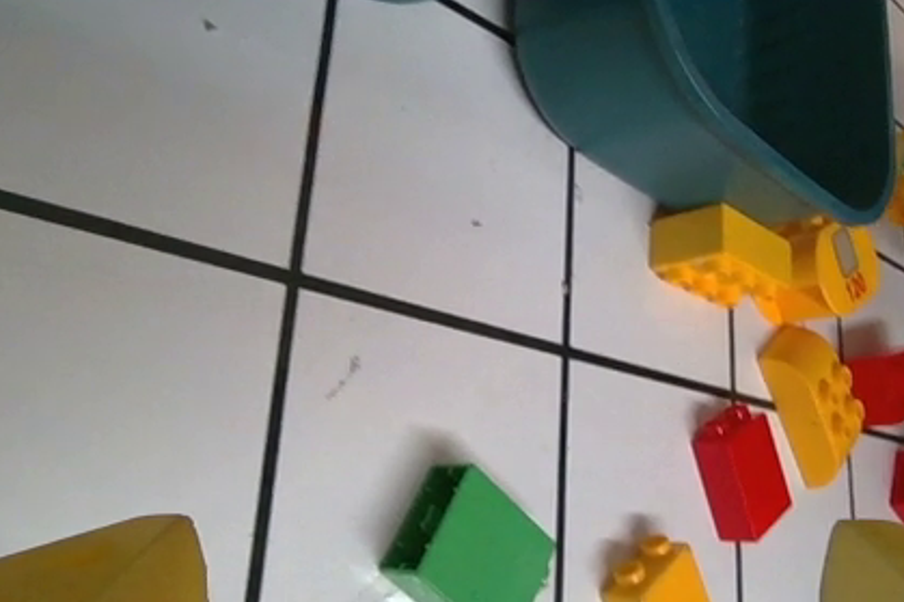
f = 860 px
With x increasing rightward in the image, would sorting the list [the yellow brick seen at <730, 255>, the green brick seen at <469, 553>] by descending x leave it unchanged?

Yes

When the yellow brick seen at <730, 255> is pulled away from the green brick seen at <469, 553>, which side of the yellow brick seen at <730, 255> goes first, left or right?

Right

